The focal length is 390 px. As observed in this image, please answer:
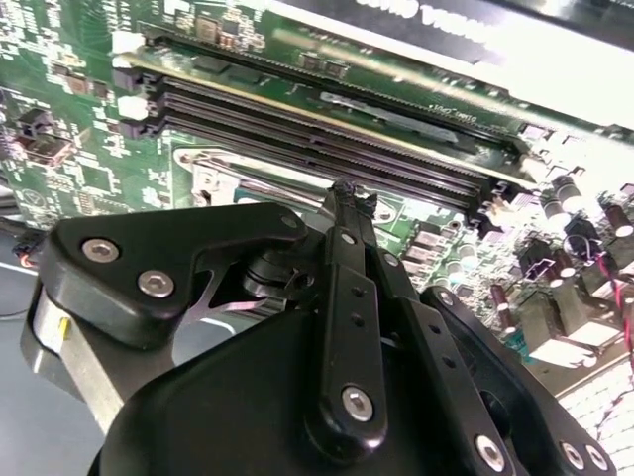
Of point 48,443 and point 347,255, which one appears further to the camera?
point 48,443

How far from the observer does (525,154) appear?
134 mm

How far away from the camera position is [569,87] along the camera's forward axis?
0.07 metres

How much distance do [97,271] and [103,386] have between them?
0.76 inches

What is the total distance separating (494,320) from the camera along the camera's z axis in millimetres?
224

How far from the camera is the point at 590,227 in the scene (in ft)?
0.54

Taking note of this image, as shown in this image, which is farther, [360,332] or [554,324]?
[554,324]

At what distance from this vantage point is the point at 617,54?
6.2 centimetres

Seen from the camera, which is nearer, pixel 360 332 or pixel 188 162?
pixel 360 332

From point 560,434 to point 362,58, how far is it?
120mm

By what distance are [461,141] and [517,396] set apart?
0.265ft

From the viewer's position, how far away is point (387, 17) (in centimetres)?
6.3

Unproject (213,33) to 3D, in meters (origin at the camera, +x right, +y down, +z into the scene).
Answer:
(-0.035, -0.070, 0.134)

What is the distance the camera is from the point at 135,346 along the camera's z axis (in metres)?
0.07

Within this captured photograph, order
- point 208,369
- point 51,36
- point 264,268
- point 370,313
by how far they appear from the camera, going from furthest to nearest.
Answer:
point 51,36, point 264,268, point 370,313, point 208,369

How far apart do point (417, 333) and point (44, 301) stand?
7.6 centimetres

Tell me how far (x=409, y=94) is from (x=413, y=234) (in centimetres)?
6.8

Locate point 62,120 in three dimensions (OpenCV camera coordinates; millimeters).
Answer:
(-112, -51, 172)

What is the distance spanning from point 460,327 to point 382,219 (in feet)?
0.27

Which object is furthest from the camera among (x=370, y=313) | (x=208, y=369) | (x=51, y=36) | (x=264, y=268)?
(x=51, y=36)

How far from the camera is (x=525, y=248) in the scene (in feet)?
0.60

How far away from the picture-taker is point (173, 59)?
4.80 inches

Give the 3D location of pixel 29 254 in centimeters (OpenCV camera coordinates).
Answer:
(-16.2, 1.0, 22.0)
